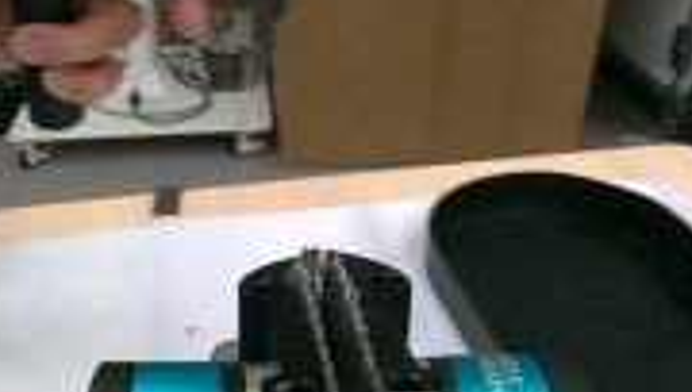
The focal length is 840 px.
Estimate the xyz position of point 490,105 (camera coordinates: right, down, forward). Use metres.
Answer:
(0.342, -0.214, 2.153)

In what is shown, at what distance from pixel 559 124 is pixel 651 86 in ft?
1.273

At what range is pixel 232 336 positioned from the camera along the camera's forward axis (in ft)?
1.555

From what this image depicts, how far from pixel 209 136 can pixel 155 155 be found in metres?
0.168

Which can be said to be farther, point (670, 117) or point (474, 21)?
point (670, 117)

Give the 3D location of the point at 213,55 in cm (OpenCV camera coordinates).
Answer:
(-35.2, -36.3, 221.4)

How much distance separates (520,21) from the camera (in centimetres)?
207.9

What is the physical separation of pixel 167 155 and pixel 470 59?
79.0 centimetres

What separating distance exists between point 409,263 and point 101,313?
0.197m

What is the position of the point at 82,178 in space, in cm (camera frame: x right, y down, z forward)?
(-66.6, -4.6, 206.4)

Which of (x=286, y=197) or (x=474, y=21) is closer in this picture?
(x=286, y=197)

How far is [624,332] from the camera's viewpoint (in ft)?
1.597

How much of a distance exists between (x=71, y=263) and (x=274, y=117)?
64.73 inches

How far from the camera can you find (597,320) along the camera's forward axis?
0.496m

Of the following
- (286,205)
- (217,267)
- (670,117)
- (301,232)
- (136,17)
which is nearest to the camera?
(136,17)

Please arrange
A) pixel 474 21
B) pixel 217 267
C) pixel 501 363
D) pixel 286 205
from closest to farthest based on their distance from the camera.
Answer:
pixel 501 363, pixel 217 267, pixel 286 205, pixel 474 21

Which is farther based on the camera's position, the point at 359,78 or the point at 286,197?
the point at 359,78

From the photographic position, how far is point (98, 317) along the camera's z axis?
0.486 meters

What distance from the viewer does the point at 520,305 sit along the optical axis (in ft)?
1.662

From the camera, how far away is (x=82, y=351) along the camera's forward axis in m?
0.456

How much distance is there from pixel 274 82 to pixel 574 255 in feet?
5.441

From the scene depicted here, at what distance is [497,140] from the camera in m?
2.197

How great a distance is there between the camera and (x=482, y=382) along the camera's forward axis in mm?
88
